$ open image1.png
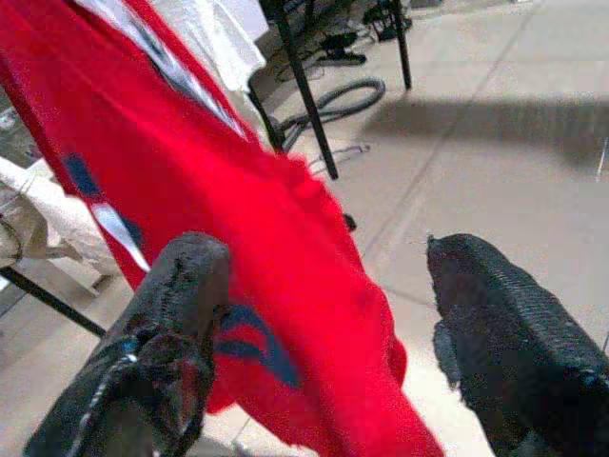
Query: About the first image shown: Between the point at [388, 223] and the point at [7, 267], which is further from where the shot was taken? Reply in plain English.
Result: The point at [388, 223] is further.
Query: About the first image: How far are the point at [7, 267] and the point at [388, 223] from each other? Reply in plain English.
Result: I'd say 88.9 cm.
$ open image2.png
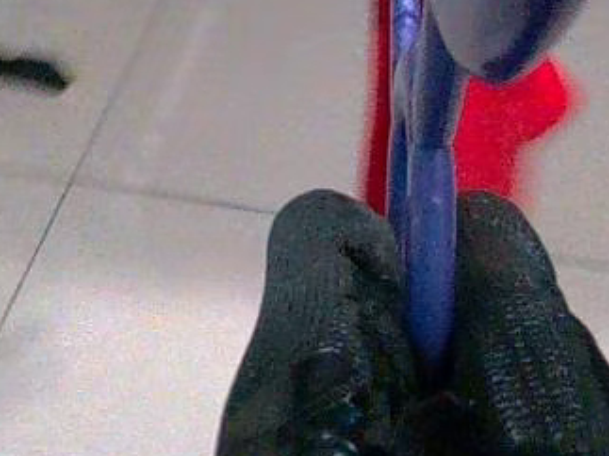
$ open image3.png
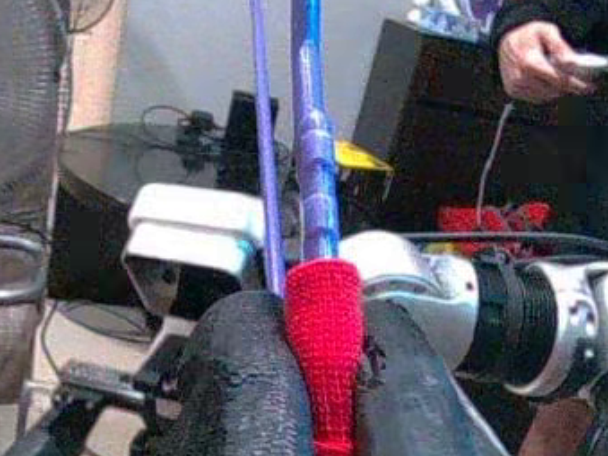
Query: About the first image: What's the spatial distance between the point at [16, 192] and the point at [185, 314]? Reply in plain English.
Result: Close to 76.1 cm.
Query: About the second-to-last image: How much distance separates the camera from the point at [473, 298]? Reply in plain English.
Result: The point at [473, 298] sits about 7.0 cm away.
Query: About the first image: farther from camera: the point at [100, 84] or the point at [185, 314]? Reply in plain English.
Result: It would be the point at [100, 84].
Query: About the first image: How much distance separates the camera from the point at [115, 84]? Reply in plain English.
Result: About 17.6 cm.
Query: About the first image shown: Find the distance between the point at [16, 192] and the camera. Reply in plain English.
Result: 66.0 cm, roughly.
